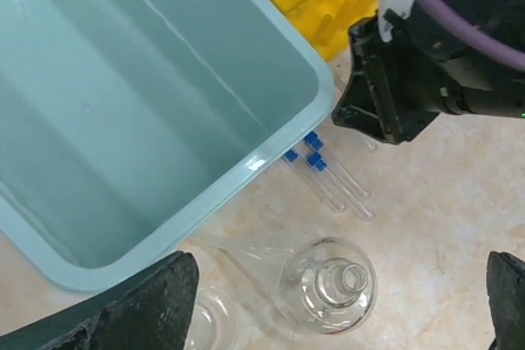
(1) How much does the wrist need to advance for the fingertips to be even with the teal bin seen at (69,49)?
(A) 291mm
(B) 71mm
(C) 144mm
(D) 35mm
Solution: A
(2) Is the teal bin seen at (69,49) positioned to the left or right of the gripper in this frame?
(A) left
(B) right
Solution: A
